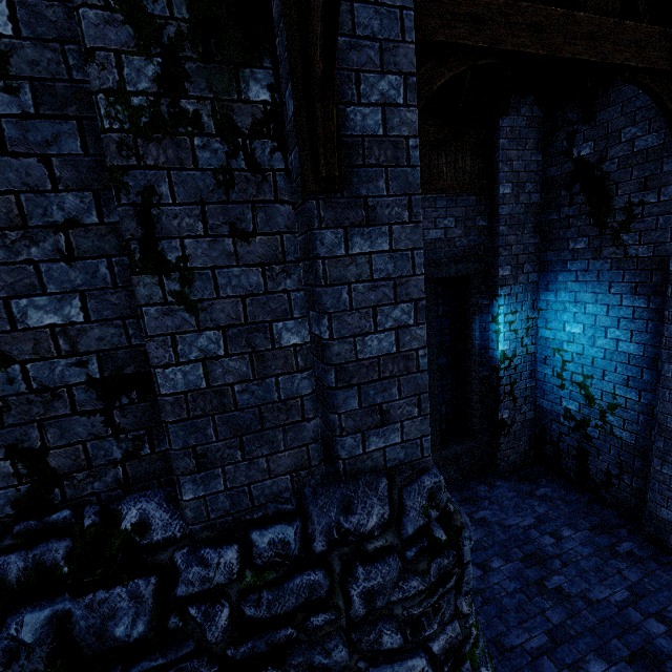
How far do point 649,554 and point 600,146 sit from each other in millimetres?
6514

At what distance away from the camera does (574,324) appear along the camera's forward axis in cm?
633

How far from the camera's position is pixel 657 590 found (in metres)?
4.68

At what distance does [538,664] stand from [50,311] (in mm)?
6092

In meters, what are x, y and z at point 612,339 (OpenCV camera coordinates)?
(4.73, 0.06, 5.75)

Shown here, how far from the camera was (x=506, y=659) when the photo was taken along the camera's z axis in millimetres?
4051

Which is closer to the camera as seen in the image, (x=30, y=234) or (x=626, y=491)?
(x=30, y=234)

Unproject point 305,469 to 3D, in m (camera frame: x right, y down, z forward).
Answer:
(-0.23, 0.97, 2.45)

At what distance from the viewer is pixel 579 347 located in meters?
6.32

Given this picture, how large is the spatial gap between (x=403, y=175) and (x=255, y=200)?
40.7 inches

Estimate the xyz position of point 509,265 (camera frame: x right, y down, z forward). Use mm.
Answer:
(3350, -1366, 6477)

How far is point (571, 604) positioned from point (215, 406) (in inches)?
224

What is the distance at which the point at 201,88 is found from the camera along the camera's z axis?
186 centimetres

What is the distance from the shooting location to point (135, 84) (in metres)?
1.76

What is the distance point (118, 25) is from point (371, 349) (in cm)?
228

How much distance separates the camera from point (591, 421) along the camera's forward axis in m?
6.31

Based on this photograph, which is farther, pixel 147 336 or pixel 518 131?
pixel 518 131

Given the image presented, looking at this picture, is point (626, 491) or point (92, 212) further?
point (626, 491)

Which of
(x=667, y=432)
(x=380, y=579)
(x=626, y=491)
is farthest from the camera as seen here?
(x=626, y=491)

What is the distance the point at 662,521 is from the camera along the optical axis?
5191 mm

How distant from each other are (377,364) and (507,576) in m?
4.86

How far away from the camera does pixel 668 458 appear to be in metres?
4.99

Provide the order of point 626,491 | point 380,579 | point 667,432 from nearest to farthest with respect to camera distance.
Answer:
point 380,579
point 667,432
point 626,491
